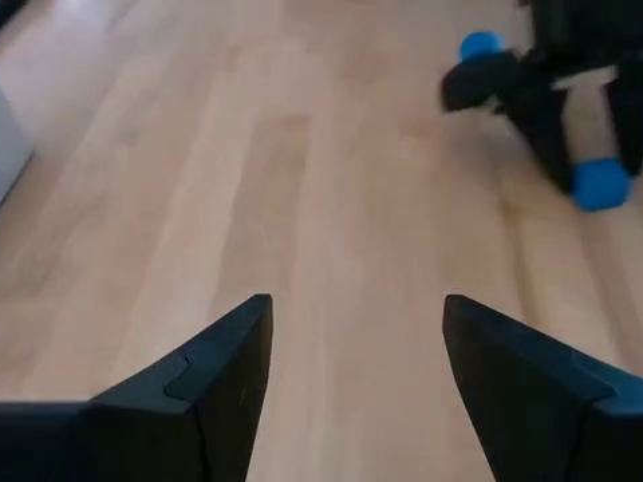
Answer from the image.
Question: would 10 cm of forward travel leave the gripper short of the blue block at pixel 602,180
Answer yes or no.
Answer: Yes

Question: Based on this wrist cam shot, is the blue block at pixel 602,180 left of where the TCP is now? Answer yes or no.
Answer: No

